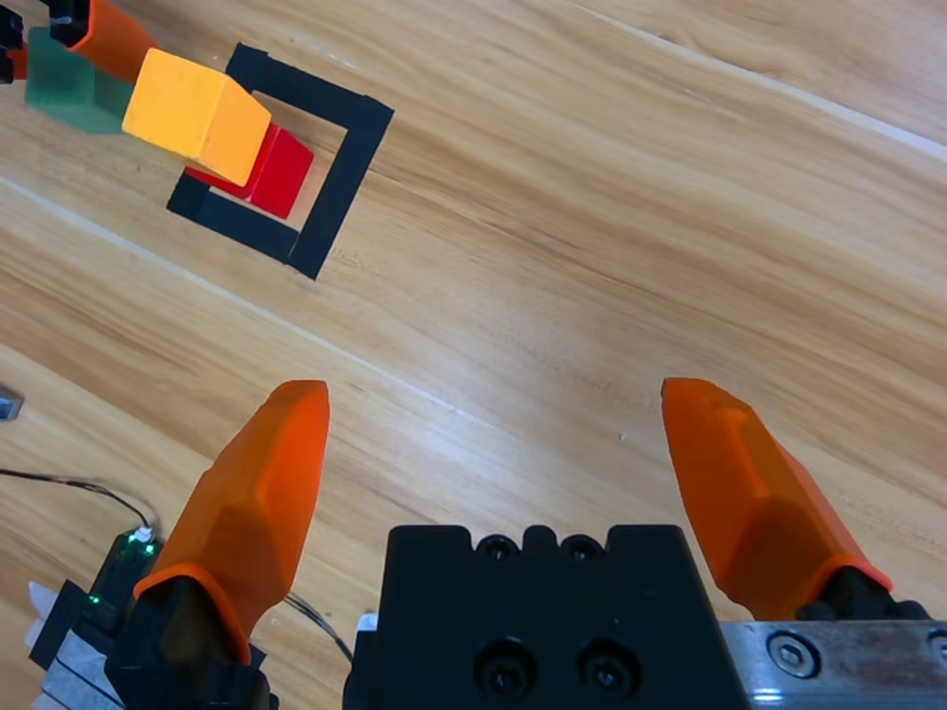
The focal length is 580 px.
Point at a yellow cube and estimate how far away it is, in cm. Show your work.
Position in the image: (188, 110)
Edge pixels: (182, 155), (215, 72)
Span in the image = √((215 - 182)² + (155 - 72)²) = 89 px
Real span ≈ 3.8 cm
Depth = focal length · real span / span in the image = 580 · 3.8 / 89 = 24.8 cm
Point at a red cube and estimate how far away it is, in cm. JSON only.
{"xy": [281, 169], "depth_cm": 29.7}
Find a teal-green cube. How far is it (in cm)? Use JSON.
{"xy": [83, 96], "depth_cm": 29.5}
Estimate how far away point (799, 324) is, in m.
0.285
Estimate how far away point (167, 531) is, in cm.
33.5
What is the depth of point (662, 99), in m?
0.293
